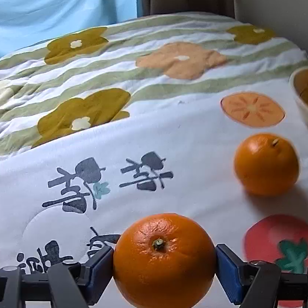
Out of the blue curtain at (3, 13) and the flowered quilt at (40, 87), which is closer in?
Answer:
The flowered quilt.
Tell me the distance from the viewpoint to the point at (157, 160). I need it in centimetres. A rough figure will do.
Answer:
29 centimetres.
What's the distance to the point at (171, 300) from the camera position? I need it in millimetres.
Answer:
116 millimetres.
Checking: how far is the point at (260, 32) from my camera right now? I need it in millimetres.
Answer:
996 millimetres.
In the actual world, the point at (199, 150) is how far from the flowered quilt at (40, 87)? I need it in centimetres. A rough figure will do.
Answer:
74 centimetres.
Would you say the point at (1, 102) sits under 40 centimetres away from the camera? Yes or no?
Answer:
No.
